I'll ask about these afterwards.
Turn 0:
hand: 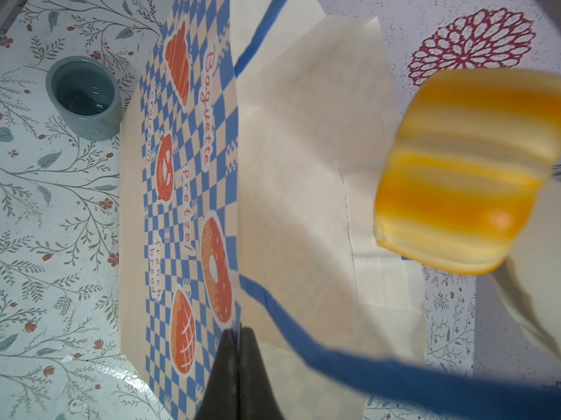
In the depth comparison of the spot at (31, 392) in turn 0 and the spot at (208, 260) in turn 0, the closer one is the spot at (208, 260) in turn 0.
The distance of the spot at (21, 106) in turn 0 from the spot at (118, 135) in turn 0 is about 125 millimetres.
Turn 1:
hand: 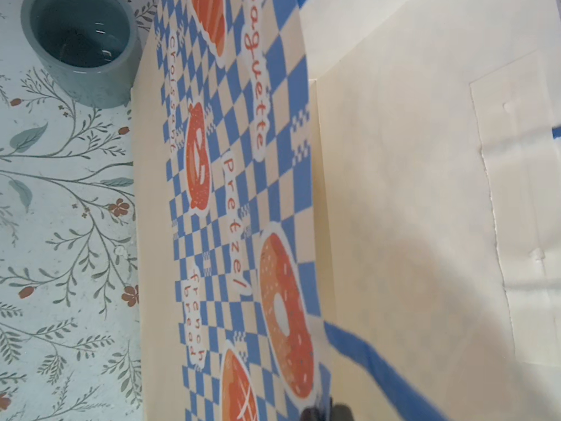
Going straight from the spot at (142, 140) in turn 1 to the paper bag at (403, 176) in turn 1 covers 206 millimetres.
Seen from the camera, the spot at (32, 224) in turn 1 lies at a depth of 352 millimetres.
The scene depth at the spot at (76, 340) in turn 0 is 271 millimetres.
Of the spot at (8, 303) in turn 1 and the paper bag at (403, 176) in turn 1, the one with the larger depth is the spot at (8, 303) in turn 1.
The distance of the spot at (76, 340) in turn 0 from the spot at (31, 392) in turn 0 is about 68 millimetres.
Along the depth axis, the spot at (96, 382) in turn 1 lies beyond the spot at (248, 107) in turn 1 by 222 millimetres.
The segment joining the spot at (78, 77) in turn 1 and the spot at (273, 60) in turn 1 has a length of 266 millimetres.
